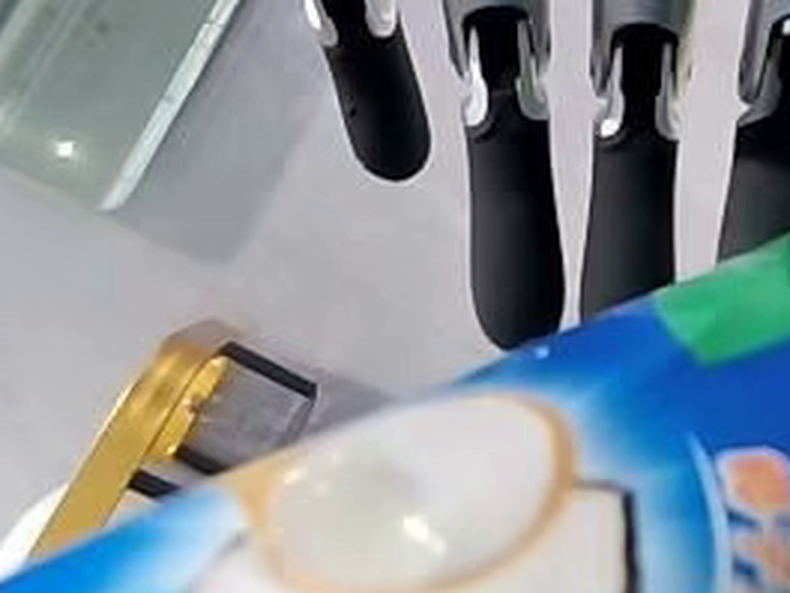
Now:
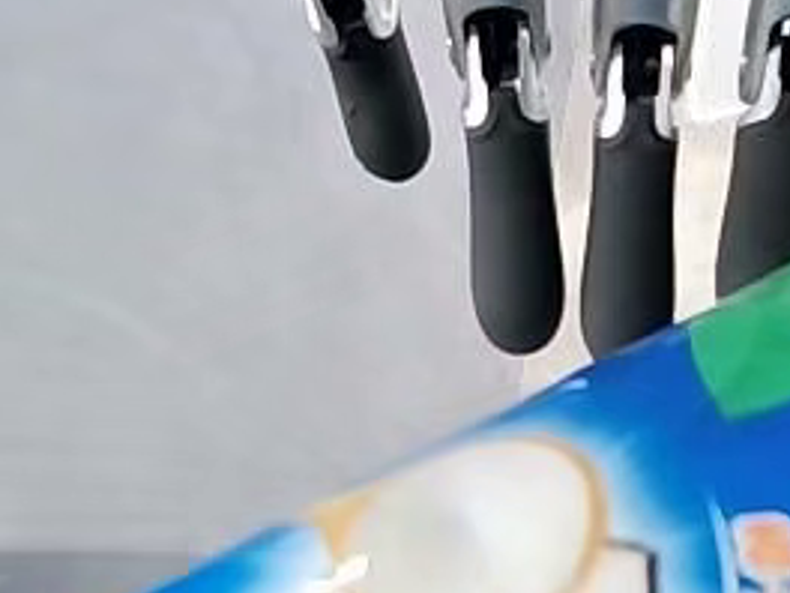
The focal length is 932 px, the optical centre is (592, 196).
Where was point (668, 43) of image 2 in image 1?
on the gripper
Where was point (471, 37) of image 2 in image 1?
on the gripper
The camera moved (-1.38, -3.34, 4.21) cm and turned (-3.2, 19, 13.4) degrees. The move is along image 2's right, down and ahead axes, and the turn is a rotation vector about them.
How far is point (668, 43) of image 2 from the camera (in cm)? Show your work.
In image 1: it moves with the camera, so can't triangulate
Depth by eye ≈ 15.3 cm
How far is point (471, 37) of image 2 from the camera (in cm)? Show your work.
In image 1: it moves with the camera, so can't triangulate
Depth by eye ≈ 15.2 cm
